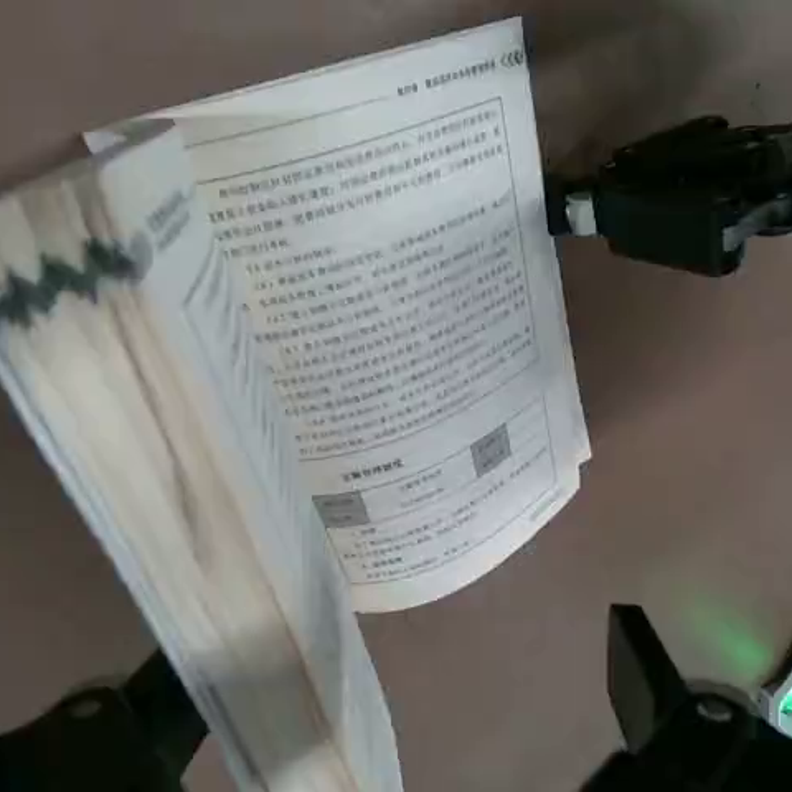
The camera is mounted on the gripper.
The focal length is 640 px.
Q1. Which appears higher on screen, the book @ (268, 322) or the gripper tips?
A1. In the picture, the book @ (268, 322) appears higher than the gripper tips.

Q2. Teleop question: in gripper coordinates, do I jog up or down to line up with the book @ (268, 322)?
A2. For pointing at the book @ (268, 322), the required vertical shift in the gripper frame is up.

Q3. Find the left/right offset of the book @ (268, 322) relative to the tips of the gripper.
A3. 6 cm to the left to line up with the book @ (268, 322).

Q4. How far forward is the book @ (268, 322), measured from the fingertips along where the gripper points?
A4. Close to 9 cm.

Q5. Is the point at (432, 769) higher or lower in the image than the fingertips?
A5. The point at (432, 769) is lower in the image.

